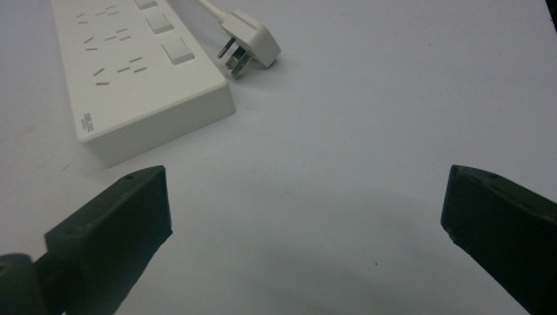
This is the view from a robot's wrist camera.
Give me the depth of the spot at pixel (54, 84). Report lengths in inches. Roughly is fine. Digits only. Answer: 8
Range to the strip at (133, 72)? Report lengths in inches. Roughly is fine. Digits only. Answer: 7
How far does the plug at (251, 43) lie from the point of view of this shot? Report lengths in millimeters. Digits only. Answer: 186
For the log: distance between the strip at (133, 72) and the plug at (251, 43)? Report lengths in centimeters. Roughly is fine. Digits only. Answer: 8
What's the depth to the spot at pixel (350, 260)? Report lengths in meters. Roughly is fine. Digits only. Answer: 0.13
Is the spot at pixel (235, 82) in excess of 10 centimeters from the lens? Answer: Yes
